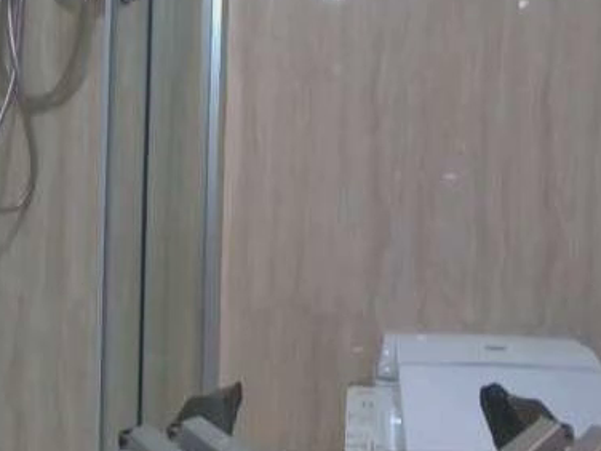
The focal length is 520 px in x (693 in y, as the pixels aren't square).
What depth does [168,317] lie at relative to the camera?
1.09 meters

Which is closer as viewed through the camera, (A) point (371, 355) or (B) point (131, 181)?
(B) point (131, 181)

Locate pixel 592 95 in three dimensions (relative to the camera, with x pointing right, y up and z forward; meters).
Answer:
(0.679, 0.229, 1.149)

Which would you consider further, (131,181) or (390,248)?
(390,248)

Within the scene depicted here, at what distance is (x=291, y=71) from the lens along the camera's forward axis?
1217 mm

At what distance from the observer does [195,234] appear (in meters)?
1.16

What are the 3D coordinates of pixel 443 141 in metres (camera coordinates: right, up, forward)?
(0.333, 0.148, 1.182)

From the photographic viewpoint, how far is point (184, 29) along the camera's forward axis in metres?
1.14

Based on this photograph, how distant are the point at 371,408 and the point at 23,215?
0.88 meters

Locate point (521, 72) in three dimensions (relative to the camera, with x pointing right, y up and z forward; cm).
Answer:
(51.5, 26.8, 116.3)

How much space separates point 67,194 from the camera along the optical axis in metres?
1.24

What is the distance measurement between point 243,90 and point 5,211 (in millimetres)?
590

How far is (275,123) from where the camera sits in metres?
1.22

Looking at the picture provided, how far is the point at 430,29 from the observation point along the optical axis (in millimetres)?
1183

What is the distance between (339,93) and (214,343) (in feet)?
1.71

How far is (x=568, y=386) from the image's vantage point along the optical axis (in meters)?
0.81

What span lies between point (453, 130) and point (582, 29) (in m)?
0.35

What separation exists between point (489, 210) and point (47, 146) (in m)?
1.03

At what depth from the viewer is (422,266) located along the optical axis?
118.3cm

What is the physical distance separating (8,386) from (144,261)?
0.62m

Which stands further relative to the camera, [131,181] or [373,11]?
[373,11]
